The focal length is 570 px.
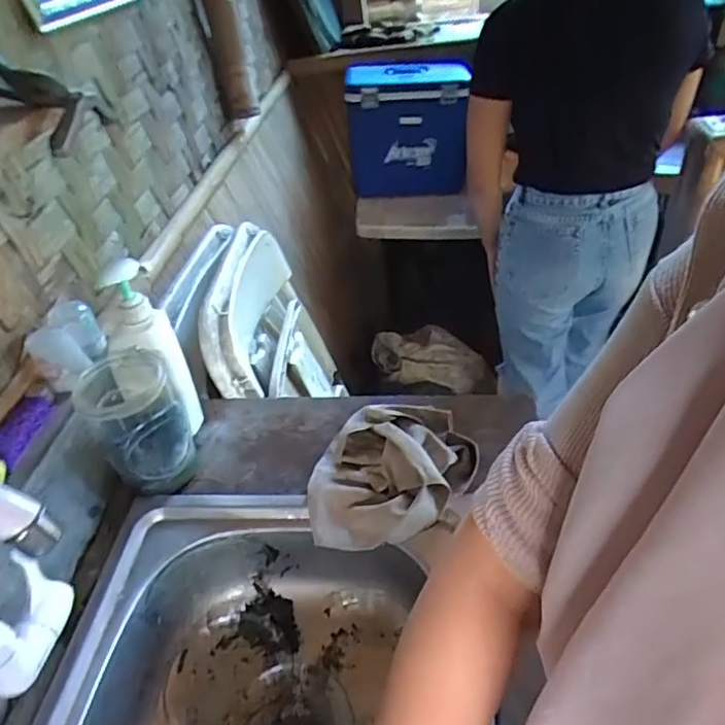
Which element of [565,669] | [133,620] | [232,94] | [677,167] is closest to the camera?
[565,669]

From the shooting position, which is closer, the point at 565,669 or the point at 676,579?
the point at 676,579

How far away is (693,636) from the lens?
178mm

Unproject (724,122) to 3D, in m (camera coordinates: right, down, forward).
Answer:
(0.680, -0.452, 1.077)

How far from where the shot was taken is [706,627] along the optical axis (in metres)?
0.175

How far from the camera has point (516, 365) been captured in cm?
130.5

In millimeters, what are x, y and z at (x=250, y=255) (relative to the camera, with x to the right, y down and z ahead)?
(-203, -193, 1041)

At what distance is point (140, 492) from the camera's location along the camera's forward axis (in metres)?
0.693

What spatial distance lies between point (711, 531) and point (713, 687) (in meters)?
0.046

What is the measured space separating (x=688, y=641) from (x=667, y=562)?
2.3 cm

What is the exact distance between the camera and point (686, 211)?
1.170 m

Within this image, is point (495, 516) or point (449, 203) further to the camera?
point (449, 203)

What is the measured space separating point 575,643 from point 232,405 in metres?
0.628

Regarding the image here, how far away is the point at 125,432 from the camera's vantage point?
61.7cm

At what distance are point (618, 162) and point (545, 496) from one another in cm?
97.3

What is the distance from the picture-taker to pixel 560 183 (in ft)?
3.578

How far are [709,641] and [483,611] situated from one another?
0.163 metres

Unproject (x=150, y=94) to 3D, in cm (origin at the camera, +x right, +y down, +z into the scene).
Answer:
(-40.1, -50.8, 108.6)

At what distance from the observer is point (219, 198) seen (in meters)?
1.316

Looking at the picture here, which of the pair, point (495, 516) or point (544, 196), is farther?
point (544, 196)

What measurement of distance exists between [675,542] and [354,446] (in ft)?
1.693

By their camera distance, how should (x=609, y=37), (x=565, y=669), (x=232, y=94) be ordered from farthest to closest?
(x=232, y=94) → (x=609, y=37) → (x=565, y=669)

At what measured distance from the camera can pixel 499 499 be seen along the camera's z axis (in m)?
0.323
